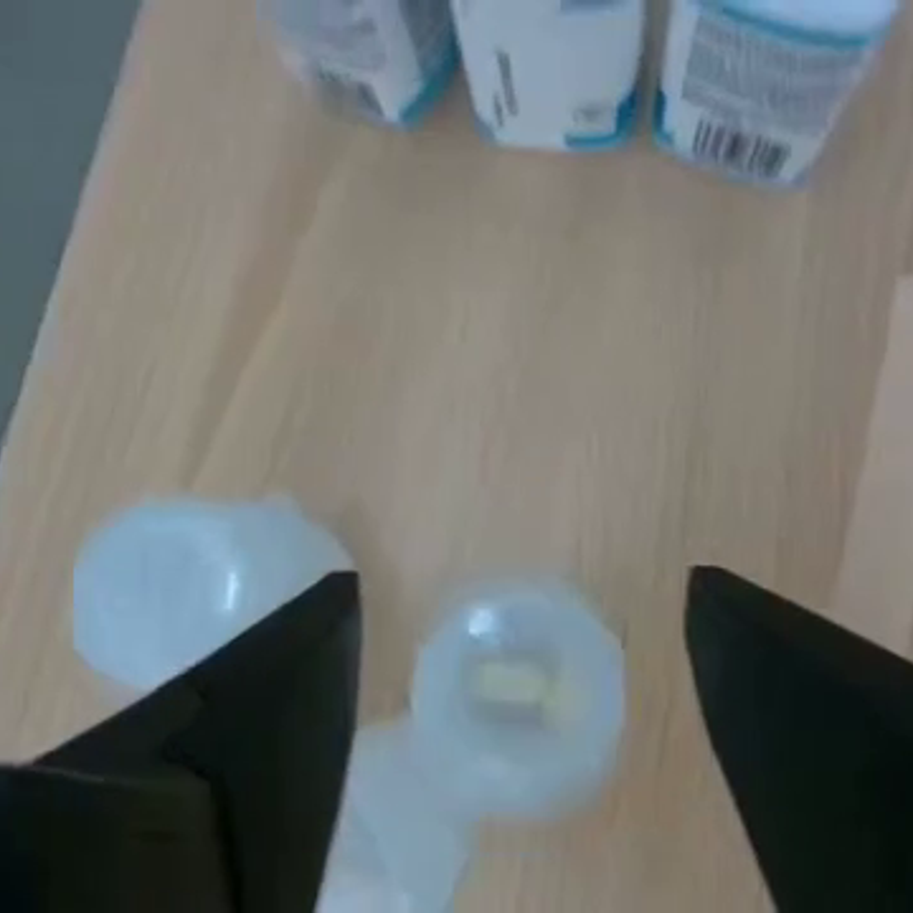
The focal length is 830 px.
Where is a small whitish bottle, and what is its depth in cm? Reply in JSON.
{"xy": [769, 59], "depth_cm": 13.9}
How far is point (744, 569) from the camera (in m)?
0.17
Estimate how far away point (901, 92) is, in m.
0.33
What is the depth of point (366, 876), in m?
0.18
